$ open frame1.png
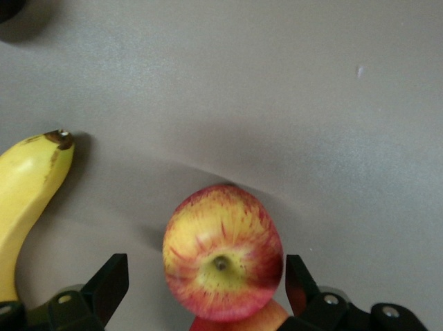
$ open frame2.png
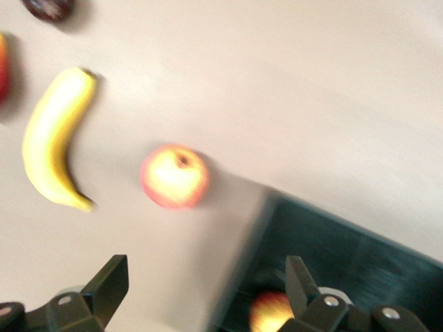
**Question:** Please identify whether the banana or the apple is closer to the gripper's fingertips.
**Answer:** apple

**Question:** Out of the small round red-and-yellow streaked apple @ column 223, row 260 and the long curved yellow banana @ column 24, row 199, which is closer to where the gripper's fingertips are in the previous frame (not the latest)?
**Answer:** small round red-and-yellow streaked apple

